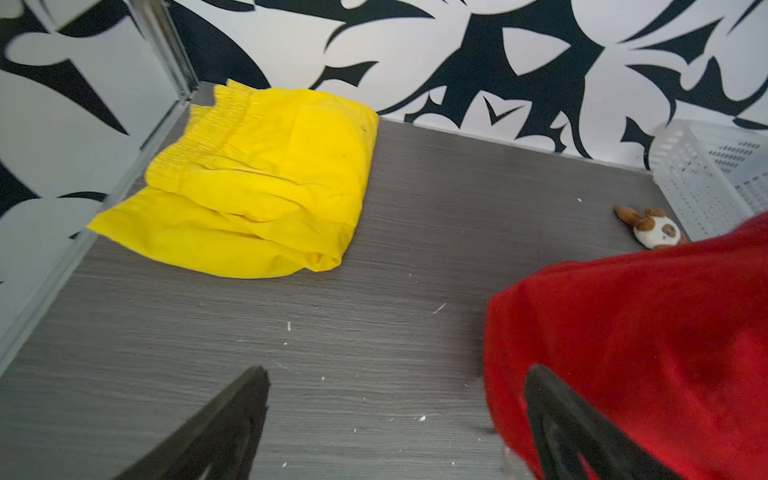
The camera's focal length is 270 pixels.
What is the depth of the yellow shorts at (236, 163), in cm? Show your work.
True size ≈ 26.2 cm
Edges: (212, 274), (253, 88)
Size in the image = sqrt((253 - 212)^2 + (274 - 88)^2) = 190 px
Distance from the camera = focal length * true size / size in the image = 270 * 26.2 / 190 = 37.2 cm
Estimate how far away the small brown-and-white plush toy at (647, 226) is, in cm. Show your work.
True size ≈ 7.0 cm
Edges: (635, 238), (664, 211)
Size in the image = sqrt((664 - 635)^2 + (238 - 211)^2) = 40 px
Distance from the camera = focal length * true size / size in the image = 270 * 7.0 / 40 = 47.2 cm
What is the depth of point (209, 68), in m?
0.50
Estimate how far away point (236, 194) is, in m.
0.34
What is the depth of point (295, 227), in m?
0.34
